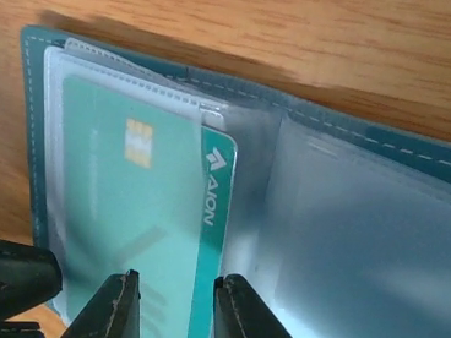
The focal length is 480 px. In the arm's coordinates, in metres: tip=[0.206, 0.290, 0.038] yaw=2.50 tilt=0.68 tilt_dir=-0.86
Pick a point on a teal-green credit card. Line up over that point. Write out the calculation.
Teal-green credit card: at (147, 178)
Where the gripper would land: (220, 263)
Gap right in the picture ≈ -0.021 m
Gap up in the picture ≈ 0.014 m
Picture right, in the arm's axes = (cos(yaw), sin(yaw)) = (cos(2.50), sin(2.50)) = (-0.801, 0.598)
Picture up, in the arm's axes = (-sin(yaw), cos(yaw)) = (-0.598, -0.801)
Move = gap right * picture right + gap up * picture up = -0.021 * (-0.801, 0.598) + 0.014 * (-0.598, -0.801) = (0.008, -0.024) m
New position = tip + move = (0.206, 0.290) + (0.008, -0.024) = (0.214, 0.266) m
Distance to move = sqrt(0.008^2 + (-0.024)^2) = 0.025 m
Lined up before the move (within 0.02 m)? 0.025 >= 0.02, so no
